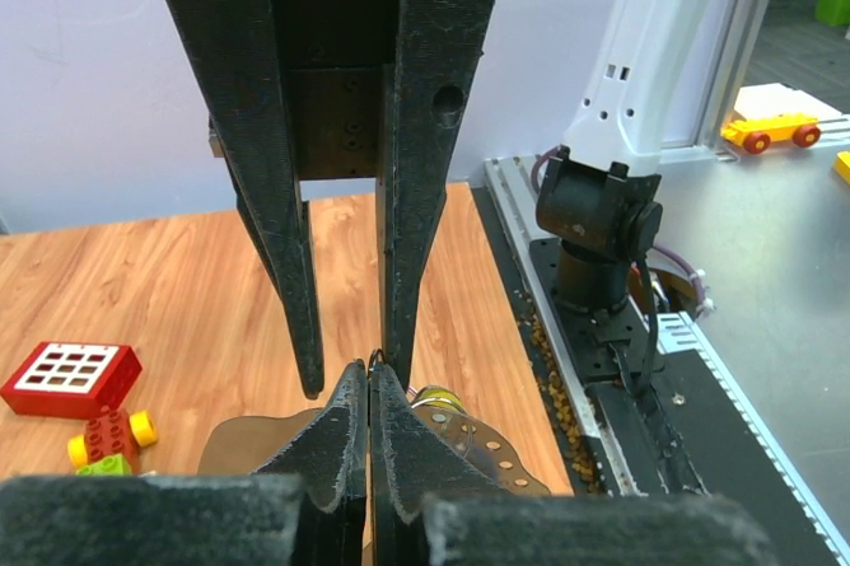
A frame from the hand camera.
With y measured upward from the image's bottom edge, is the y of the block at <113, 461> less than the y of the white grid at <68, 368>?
Yes
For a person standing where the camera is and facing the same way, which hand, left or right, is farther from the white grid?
Right
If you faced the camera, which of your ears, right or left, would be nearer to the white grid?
Right
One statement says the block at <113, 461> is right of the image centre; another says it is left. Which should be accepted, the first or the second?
The second
